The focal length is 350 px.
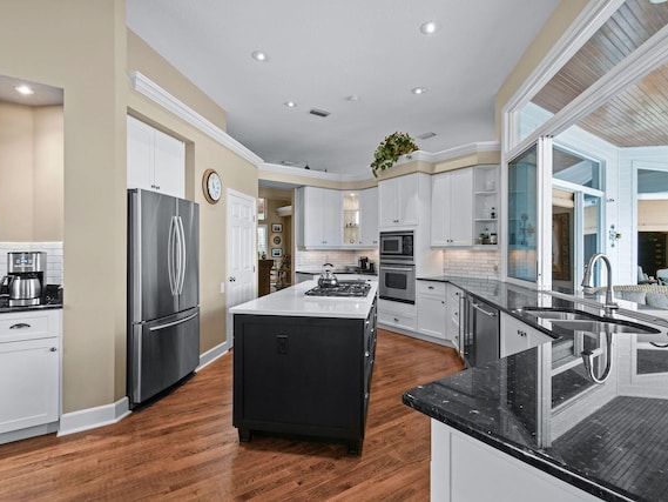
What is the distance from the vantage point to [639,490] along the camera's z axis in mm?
493

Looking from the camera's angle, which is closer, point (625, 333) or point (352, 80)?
point (625, 333)

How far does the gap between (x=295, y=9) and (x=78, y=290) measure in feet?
8.92

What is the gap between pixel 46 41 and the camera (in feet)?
7.84

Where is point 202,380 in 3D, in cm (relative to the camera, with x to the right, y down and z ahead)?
(-131, 128, 347)

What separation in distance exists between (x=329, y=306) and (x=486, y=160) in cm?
325

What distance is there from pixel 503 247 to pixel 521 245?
0.45 m

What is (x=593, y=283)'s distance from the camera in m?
3.18

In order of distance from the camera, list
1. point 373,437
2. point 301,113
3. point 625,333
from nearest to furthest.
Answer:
point 625,333 < point 373,437 < point 301,113

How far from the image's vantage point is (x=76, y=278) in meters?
2.50

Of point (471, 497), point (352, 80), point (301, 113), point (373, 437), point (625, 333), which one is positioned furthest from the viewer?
point (301, 113)

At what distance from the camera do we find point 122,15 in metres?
2.68

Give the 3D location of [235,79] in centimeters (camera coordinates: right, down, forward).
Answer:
(-112, -194, 396)

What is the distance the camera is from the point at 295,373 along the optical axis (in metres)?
2.29

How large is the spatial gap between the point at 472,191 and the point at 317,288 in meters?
2.67

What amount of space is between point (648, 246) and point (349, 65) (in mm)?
2971

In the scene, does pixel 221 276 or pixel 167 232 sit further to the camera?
pixel 221 276

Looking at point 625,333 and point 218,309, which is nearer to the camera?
point 625,333

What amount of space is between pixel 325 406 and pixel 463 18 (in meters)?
3.20

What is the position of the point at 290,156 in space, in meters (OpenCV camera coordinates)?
(-0.87, -1.87, 7.01)

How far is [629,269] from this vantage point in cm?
240

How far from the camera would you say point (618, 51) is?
2137 mm

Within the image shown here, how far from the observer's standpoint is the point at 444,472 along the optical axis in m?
0.81
